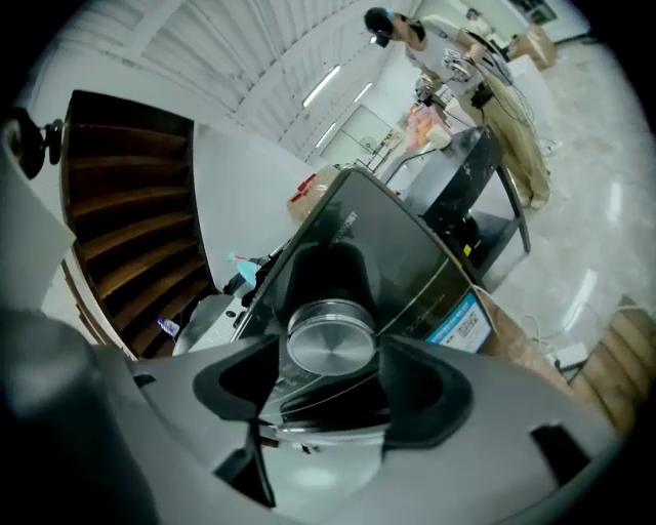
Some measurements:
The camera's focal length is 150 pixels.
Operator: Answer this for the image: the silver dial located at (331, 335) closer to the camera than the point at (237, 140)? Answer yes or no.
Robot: yes
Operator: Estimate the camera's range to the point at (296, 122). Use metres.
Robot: 3.005
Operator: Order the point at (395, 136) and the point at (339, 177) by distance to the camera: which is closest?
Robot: point at (339, 177)
